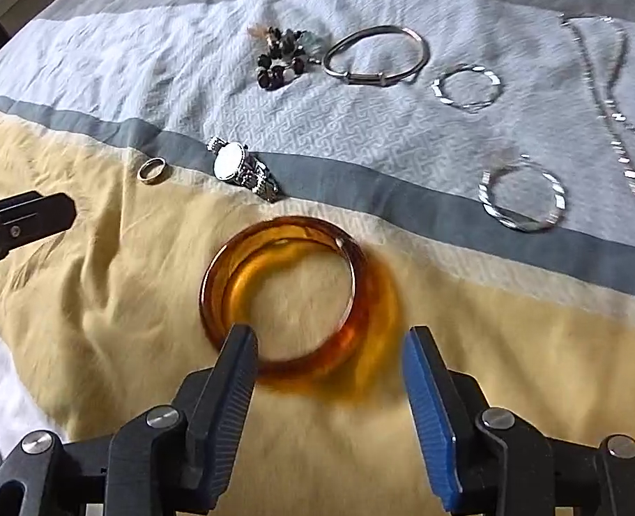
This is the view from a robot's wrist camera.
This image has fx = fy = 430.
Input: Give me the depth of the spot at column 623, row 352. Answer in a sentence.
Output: The picture puts the spot at column 623, row 352 at a depth of 5.2 inches.
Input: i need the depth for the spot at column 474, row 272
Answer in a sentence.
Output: In camera coordinates, the spot at column 474, row 272 has a depth of 6.6 inches.
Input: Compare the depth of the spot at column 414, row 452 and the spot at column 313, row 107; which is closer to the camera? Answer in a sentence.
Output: Between the spot at column 414, row 452 and the spot at column 313, row 107, the lens is nearest to the spot at column 414, row 452.
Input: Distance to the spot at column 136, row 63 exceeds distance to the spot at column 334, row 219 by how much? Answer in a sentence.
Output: Compared with the spot at column 334, row 219, the spot at column 136, row 63 is farther from the lens by 6.3 inches.
